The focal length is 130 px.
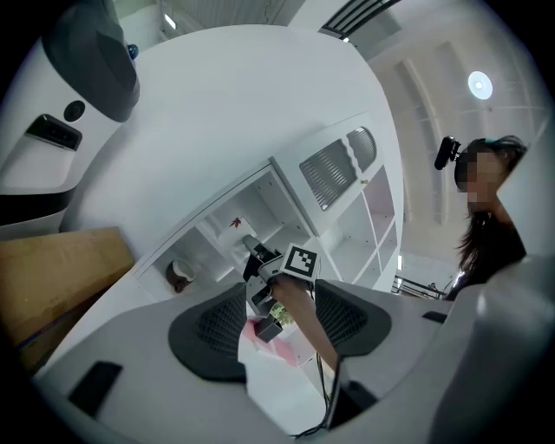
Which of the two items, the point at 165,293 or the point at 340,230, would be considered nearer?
the point at 165,293

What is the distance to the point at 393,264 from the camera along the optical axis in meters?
1.466

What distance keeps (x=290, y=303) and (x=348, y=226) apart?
69.0 centimetres

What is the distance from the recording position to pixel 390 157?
3.693ft

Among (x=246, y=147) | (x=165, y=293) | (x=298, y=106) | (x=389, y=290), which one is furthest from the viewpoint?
(x=389, y=290)

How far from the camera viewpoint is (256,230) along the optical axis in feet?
1.977

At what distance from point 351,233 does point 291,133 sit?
2.296 ft

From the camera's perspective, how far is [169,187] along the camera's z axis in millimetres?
427

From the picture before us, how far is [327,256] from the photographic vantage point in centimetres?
48.6

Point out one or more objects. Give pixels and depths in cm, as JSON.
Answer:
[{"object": "cup", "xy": [232, 226], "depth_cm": 35.5}]

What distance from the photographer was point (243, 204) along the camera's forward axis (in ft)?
1.850

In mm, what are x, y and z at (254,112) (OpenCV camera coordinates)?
(-118, -536, 530)

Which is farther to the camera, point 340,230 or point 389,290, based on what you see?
point 389,290

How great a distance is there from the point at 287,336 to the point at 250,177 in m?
1.057

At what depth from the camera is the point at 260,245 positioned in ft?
0.924

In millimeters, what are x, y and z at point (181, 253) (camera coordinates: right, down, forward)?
(-406, 139, 466)

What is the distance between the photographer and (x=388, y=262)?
0.784 metres

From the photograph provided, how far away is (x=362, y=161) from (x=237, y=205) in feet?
1.979
